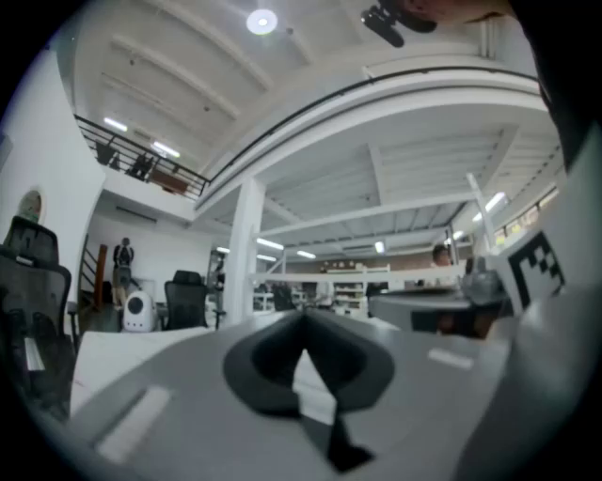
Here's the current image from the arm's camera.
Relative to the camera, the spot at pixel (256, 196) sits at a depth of 1.66 metres.
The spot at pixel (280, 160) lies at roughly 1.39 metres from the camera.
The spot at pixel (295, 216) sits 3.21 metres from the camera.
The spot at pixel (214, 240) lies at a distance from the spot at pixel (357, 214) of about 4.85 metres.
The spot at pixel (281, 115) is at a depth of 2.74 metres.
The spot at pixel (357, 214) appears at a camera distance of 0.92 metres.
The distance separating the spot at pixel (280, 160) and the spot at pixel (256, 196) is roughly 0.54 metres.
